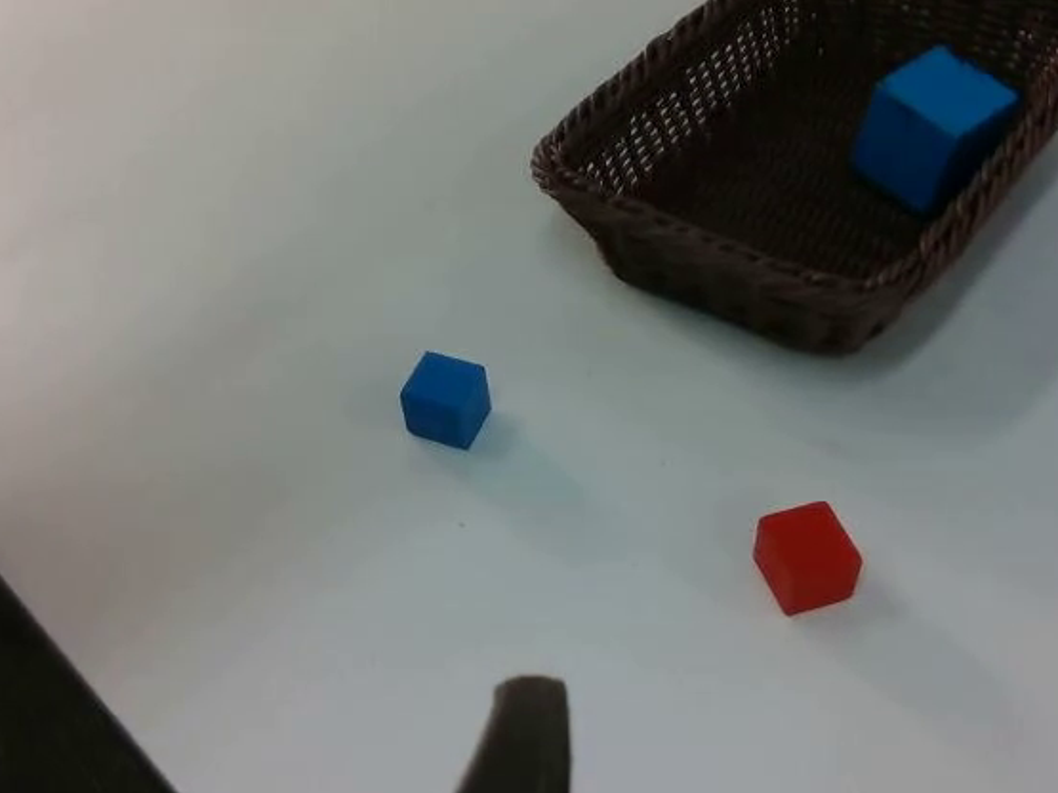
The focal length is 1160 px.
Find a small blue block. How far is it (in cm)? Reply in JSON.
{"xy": [443, 399], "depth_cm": 49.7}
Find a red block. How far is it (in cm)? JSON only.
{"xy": [807, 557], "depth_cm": 43.9}
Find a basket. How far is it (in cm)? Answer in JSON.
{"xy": [706, 172], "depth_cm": 61.7}
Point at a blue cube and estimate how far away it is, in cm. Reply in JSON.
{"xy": [938, 115], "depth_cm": 54.8}
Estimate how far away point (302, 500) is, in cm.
50.2
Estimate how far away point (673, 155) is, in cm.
61.0
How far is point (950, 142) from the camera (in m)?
0.543
